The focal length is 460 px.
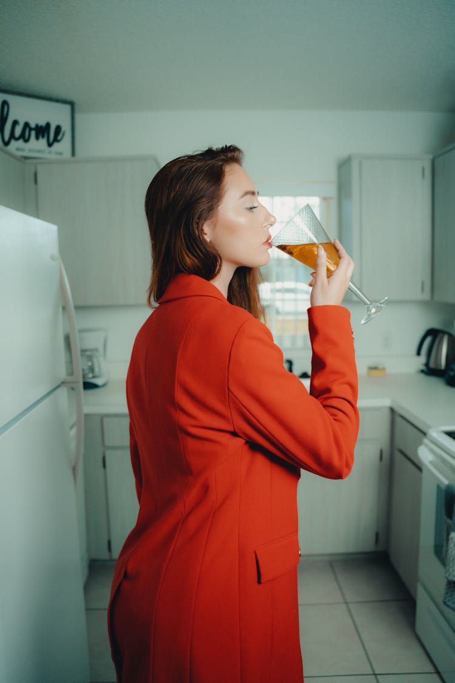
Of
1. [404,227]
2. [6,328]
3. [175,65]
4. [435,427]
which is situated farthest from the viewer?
[404,227]

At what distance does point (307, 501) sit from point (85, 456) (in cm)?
113

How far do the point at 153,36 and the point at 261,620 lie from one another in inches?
80.3

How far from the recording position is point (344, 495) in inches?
89.9

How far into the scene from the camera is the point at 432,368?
2.69 metres

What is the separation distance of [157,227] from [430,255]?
82.9 inches

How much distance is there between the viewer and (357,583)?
2217 mm

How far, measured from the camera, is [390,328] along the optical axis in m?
2.85

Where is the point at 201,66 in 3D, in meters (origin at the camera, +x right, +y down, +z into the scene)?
(-0.12, -1.26, 2.09)

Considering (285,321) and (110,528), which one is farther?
(285,321)

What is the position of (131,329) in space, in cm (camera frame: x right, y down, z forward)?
(-59, -7, 279)

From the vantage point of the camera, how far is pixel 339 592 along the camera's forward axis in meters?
2.16

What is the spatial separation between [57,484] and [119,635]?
1.81 ft

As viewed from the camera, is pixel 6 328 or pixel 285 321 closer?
pixel 6 328

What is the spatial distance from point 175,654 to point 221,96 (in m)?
2.48

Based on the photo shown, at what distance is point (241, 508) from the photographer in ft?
2.58

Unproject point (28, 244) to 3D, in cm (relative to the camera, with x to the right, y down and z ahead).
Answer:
(-50, -24, 115)

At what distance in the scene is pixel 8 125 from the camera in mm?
2404

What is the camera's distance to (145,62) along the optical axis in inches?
80.4

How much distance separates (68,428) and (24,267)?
1.88 ft

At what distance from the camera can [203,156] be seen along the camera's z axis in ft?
2.82

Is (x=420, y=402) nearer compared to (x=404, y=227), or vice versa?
(x=420, y=402)

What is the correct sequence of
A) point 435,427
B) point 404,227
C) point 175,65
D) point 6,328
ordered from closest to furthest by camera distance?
point 6,328
point 435,427
point 175,65
point 404,227
